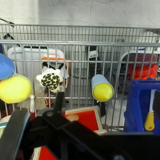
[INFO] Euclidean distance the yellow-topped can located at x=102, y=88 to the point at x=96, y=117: 10 cm
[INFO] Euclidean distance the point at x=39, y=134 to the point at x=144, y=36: 103 cm
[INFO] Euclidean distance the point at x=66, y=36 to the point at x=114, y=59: 33 cm
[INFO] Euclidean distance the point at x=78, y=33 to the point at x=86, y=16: 13 cm
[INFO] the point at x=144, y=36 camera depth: 100 cm
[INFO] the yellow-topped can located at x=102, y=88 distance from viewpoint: 36 cm
